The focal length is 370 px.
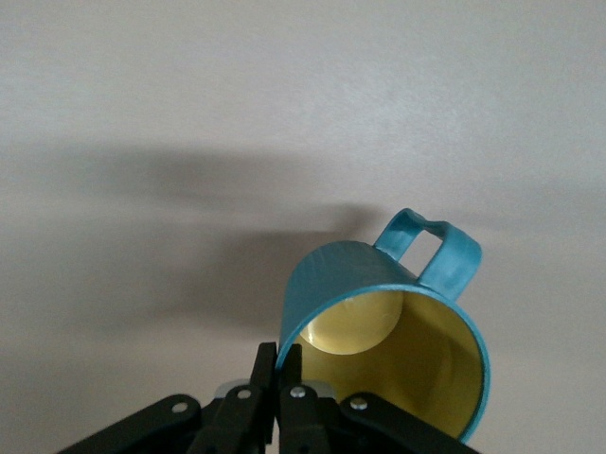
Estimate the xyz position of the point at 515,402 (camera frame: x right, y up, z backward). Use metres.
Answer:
(0.168, -0.139, -0.290)

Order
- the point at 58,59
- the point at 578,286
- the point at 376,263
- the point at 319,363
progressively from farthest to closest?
1. the point at 578,286
2. the point at 58,59
3. the point at 319,363
4. the point at 376,263

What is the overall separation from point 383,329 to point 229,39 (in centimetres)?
20.0

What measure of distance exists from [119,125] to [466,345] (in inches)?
9.31

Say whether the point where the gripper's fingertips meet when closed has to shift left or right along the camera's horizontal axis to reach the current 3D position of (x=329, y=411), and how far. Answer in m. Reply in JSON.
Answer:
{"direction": "right", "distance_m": 0.018}

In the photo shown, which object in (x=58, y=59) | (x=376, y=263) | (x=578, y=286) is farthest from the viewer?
(x=578, y=286)

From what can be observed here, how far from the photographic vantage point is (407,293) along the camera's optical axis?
8.06 inches

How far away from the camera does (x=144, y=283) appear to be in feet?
0.859

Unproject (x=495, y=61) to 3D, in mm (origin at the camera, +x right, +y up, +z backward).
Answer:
(122, 107, -232)

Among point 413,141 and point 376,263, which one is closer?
point 376,263

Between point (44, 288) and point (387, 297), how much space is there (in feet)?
0.790

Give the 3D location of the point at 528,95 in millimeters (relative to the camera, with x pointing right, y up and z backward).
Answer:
(146, 87, -237)

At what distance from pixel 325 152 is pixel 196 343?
169 millimetres

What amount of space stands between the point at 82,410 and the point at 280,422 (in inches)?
10.30

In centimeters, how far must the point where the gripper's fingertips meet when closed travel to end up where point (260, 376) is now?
3.4

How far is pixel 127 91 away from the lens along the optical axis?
23.2 centimetres

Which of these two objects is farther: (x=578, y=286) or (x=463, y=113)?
(x=578, y=286)

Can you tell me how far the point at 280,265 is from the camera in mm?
261

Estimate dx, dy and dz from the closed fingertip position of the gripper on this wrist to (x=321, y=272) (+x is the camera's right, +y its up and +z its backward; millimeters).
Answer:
(18, 40, 4)

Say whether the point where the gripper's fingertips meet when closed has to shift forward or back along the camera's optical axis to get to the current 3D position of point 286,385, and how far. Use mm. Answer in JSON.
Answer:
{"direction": "back", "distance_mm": 38}

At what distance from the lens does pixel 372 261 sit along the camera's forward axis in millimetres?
165

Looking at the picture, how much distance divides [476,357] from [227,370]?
196mm

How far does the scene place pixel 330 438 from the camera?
10.5cm

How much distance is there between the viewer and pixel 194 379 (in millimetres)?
280

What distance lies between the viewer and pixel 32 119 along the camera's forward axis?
23.5 cm

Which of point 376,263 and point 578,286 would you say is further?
point 578,286

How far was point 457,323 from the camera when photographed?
150 millimetres
